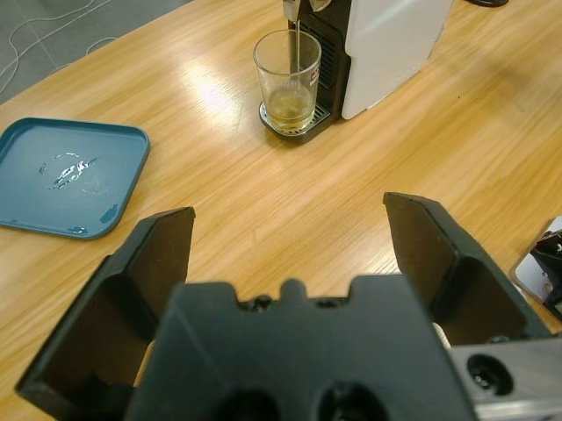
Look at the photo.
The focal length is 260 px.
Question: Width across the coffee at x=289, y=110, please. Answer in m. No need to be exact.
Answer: 0.06 meters

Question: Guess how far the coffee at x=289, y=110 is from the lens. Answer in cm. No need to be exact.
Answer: 31 centimeters

